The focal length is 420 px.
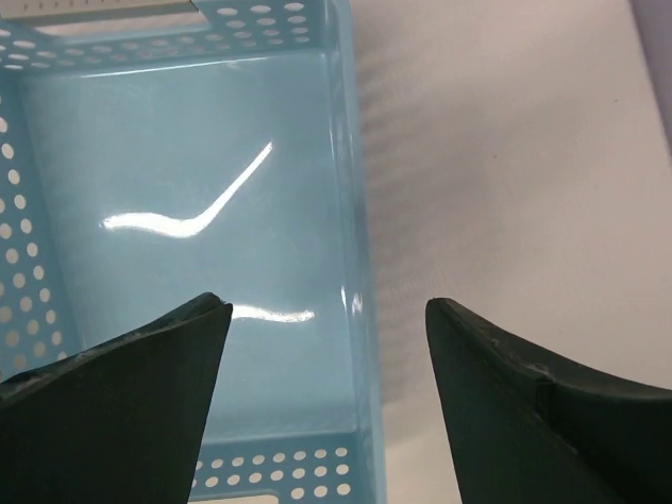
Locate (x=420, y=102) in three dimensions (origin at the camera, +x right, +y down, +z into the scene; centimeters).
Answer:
(5.3, -9.3, 26.1)

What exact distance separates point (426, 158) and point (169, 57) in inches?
6.59

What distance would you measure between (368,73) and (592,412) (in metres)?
0.24

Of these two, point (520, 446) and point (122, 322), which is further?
point (122, 322)

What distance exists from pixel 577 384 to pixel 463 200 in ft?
0.72

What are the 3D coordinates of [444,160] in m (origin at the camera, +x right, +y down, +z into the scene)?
(0.070, -0.059, 0.271)

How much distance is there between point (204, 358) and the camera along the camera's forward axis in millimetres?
124

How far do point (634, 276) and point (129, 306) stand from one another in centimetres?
35.7

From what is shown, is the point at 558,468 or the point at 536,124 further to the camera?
the point at 536,124

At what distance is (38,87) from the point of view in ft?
0.82

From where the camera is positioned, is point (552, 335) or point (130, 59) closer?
point (130, 59)

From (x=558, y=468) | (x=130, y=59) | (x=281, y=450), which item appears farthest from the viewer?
(x=281, y=450)

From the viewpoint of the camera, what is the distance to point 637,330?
12.14 inches

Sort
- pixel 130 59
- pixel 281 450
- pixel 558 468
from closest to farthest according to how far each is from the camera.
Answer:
pixel 558 468 < pixel 130 59 < pixel 281 450

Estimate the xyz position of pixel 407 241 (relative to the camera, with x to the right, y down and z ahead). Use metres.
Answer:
(0.049, -0.006, 0.285)

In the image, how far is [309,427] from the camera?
1.048 ft

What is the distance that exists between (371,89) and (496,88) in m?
0.08

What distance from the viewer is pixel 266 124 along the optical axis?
26.1cm

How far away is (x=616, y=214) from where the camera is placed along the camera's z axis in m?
0.29

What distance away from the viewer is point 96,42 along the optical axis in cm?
22.1

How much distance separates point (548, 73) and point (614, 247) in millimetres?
128

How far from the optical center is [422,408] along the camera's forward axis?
316mm

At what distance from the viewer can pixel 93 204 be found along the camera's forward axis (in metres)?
0.27
